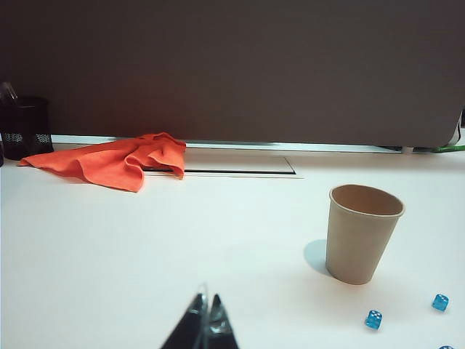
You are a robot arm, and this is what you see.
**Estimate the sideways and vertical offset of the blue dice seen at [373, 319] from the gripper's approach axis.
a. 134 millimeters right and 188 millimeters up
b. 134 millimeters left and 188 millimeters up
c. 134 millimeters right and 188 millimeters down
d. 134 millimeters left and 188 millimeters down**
c.

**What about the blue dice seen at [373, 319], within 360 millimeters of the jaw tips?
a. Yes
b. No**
a.

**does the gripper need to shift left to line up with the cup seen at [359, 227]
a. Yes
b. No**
b.

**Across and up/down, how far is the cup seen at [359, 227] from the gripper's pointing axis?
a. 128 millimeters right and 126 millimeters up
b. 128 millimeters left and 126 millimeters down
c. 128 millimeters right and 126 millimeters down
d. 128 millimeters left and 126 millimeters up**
c.

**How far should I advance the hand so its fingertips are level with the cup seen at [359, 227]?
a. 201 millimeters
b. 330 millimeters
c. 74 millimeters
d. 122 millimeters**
a.

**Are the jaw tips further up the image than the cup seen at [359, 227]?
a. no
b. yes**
a.

